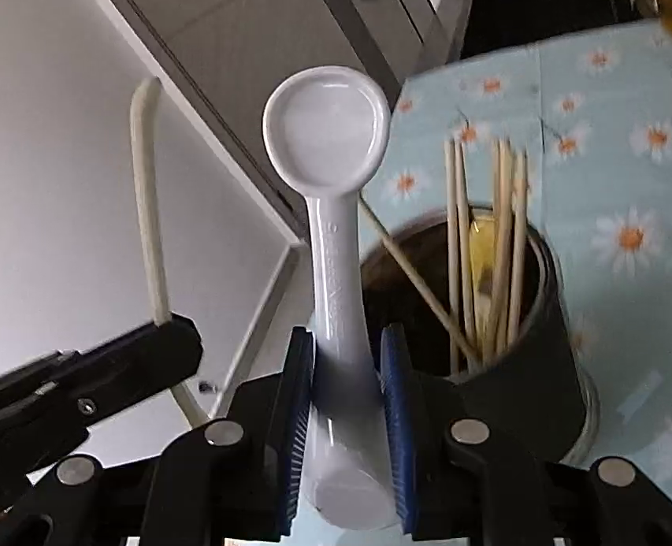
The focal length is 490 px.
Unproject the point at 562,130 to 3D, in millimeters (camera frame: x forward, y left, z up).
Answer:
(468, -246, 150)

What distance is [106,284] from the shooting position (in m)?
1.39

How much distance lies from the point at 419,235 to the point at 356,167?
0.15 meters

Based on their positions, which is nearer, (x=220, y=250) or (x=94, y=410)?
(x=94, y=410)

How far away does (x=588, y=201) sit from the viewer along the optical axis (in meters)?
0.40

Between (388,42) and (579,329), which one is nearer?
(579,329)

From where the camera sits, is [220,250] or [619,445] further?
[220,250]

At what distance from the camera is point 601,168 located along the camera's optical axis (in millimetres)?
408

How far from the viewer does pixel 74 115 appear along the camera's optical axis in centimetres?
128.9

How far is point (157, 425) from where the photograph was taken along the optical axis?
148.3cm

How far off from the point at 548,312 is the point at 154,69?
1661 millimetres

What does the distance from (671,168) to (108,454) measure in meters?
1.54

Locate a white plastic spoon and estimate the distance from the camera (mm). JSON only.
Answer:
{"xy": [329, 142], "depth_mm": 112}

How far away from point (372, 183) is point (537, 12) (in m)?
0.62

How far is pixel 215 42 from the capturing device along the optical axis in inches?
54.22

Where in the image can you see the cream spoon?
(148,189)

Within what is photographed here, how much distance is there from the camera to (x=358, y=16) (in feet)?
3.83

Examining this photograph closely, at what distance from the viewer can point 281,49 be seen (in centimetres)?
133.3

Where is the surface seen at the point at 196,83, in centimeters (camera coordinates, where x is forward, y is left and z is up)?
(153.7, 48.8, 64.6)
